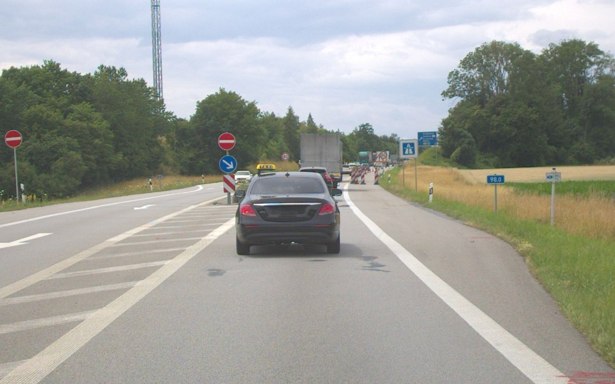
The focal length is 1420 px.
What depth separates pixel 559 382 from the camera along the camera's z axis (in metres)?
10.0

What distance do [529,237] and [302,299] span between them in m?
12.2

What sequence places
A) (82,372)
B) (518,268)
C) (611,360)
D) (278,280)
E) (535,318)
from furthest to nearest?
(518,268), (278,280), (535,318), (611,360), (82,372)

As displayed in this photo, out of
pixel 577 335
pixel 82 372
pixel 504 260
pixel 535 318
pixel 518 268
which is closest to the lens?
pixel 82 372

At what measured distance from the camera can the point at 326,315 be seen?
14.7 meters

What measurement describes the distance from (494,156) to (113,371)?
112 feet

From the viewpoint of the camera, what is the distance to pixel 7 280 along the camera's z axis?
62.8 ft

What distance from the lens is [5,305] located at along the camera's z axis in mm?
15503

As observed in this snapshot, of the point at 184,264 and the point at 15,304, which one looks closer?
the point at 15,304

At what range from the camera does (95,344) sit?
1205cm

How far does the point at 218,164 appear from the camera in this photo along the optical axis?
2421 inches

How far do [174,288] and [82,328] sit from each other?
4435 mm

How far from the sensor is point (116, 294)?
668 inches

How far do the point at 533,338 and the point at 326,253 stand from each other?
39.1ft

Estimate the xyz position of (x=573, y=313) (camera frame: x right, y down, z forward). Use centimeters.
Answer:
(277, 126, 1477)

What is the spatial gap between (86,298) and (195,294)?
4.43 feet

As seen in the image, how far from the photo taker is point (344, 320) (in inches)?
554

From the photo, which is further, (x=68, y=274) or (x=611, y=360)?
(x=68, y=274)

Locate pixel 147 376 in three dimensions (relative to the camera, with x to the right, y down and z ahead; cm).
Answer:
(-116, 132, 1025)

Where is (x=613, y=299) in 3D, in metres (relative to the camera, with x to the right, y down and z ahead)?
(3.25, 1.13, 15.11)

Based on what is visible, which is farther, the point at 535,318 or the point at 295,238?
the point at 295,238

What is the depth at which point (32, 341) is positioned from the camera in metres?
12.3

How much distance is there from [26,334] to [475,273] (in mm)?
8884
